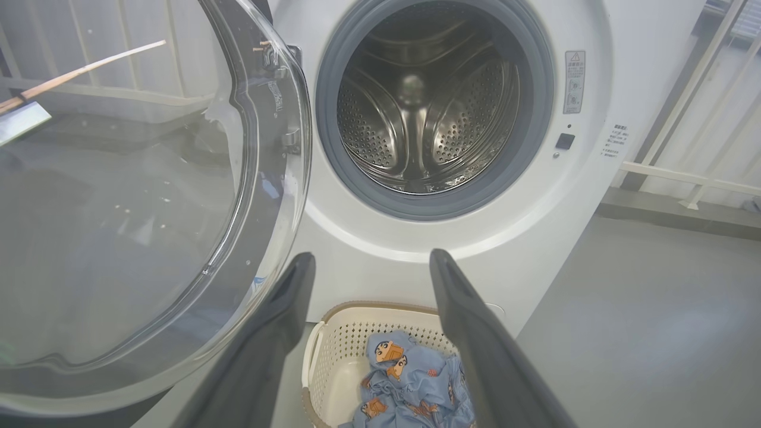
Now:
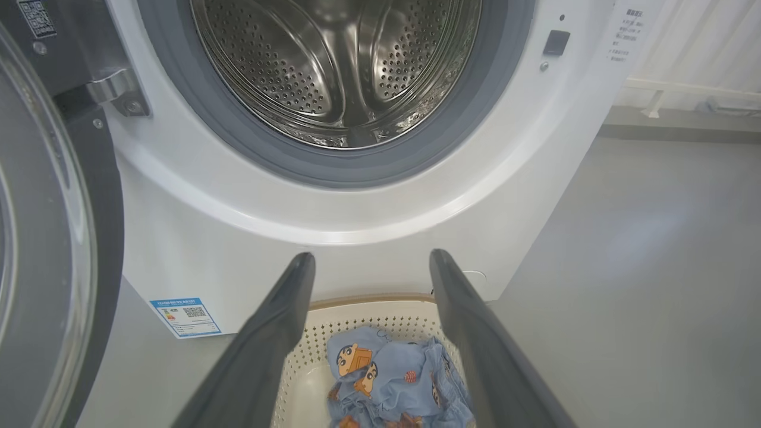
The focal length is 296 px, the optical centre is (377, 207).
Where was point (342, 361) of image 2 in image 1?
[379, 352]
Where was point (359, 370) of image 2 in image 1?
[392, 360]
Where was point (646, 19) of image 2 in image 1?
[630, 131]
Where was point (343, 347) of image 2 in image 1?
[381, 342]
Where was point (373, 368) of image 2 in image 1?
[404, 359]
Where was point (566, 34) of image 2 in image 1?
[572, 136]
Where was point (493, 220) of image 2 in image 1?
[513, 263]
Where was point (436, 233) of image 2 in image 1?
[468, 263]
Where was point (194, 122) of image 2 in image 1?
[324, 160]
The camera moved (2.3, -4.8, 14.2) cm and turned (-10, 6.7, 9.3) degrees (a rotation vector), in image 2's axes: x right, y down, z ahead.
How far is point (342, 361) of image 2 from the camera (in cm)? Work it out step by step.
Match in image 1: (379, 352)
Lens distortion: small
With the camera's turn undone = (379, 352) rotated by (10, -6.7, -9.3) degrees = (363, 293)
Parallax in y = 293 - 361 = -68 px
Pixels from centre = 293 - 207 = 86 px
Depth = (focal length · move down - pixels from centre · move ahead) / parallax = (296 · (-4.8) - 86 · 14.2) / (-68) = (-1420.8 - 1221.2) / (-68) = -2642 / (-68) = 38.9 cm
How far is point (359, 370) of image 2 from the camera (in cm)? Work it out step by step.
Match in image 1: (392, 360)
Lens distortion: small
With the camera's turn undone = (392, 360) rotated by (10, -6.7, -9.3) degrees = (376, 298)
Parallax in y = 298 - 370 = -72 px
Pixels from centre = 298 - 207 = 91 px
Depth = (focal length · move down - pixels from centre · move ahead) / parallax = (296 · (-4.8) - 91 · 14.2) / (-72) = (-1420.8 - 1292.2) / (-72) = -2713 / (-72) = 37.7 cm
